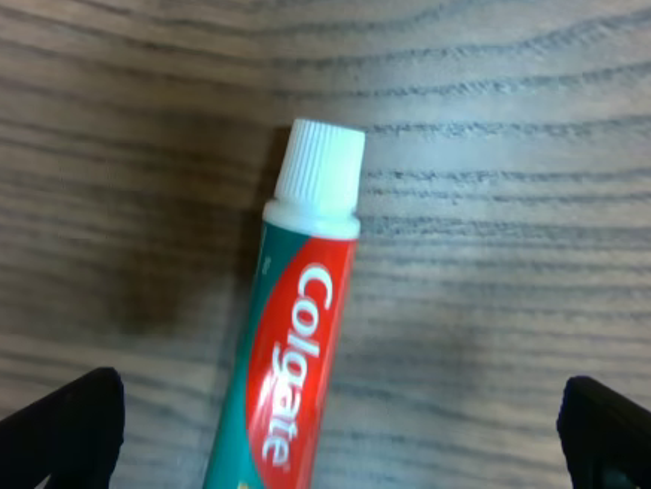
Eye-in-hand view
Query: To get the tool pointing straight at the tube @ [270, 424], which way do I go and by how much?
Result: Needs 0.015 metres to the left and 0.010 metres down to point at the tube @ [270, 424].
